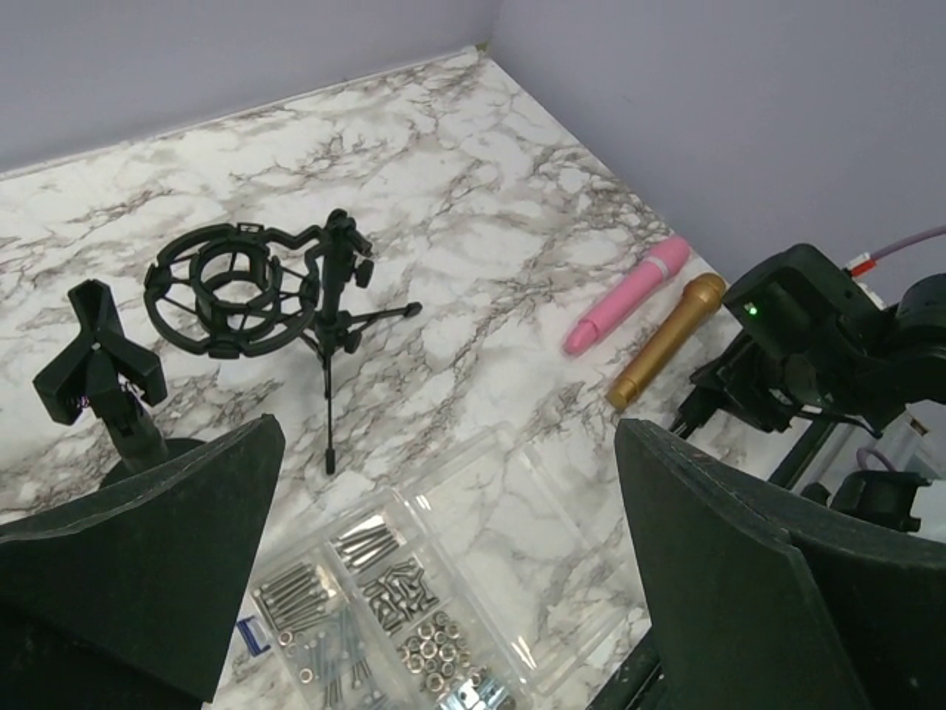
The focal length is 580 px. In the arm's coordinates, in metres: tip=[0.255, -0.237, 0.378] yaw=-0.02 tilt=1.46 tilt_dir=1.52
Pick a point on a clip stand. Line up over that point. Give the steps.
Clip stand: at (93, 373)
Where the gripper would land: (342, 635)
Offset right in the picture ≈ -0.143 m
Offset up in the picture ≈ 0.076 m
Picture right, in the arm's axes = (cos(yaw), sin(yaw)) = (cos(-0.02), sin(-0.02)) = (1.000, -0.020)
Picture up, in the arm's axes = (-sin(yaw), cos(yaw)) = (0.020, 1.000)
Move = offset right * picture right + offset up * picture up = -0.143 * (1.000, -0.020) + 0.076 * (0.020, 1.000) = (-0.141, 0.079) m
New position = tip + move = (0.255, -0.237) + (-0.141, 0.079) = (0.114, -0.158) m
Distance to move = sqrt((-0.141)^2 + 0.079^2) = 0.162 m
Lined up before the move (within 0.02 m)? 0.162 >= 0.02, so no
